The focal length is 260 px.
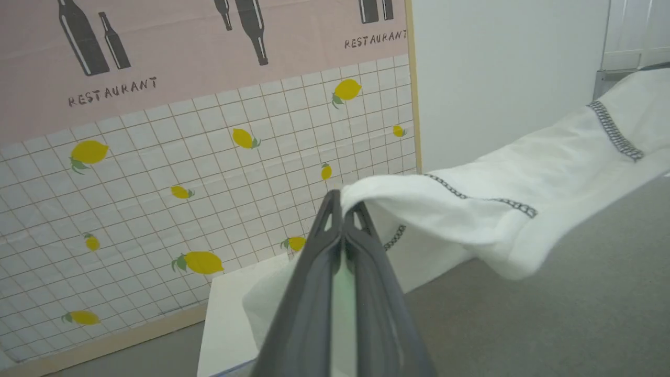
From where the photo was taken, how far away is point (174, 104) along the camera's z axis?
53.5 centimetres

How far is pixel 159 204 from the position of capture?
595 millimetres

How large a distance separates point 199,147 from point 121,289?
43.3cm

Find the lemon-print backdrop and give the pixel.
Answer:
(209, 157)

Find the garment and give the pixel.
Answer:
[523,172]

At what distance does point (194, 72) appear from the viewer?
0.53m

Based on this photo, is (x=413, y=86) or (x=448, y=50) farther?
(x=448, y=50)

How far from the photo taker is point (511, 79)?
0.96 metres

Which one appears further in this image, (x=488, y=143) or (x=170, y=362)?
(x=488, y=143)

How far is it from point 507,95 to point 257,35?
94.9 cm

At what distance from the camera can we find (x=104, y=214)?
56.4 centimetres

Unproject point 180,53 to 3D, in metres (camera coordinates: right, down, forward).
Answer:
(-0.309, -0.256, 0.508)

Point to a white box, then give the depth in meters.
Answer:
(224, 319), 0.581 meters

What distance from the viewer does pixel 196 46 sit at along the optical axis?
20.18 inches

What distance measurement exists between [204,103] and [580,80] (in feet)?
5.06

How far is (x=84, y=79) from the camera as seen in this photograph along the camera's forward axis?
18.45 inches

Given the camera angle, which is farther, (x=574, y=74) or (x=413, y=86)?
(x=574, y=74)

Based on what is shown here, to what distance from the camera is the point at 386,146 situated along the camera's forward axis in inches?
28.74

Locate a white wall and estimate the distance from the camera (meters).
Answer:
(497, 79), 0.929 meters

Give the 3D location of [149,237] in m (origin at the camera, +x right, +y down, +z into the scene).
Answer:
(-0.449, 0.142, 0.613)

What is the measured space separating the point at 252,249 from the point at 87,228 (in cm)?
37.9
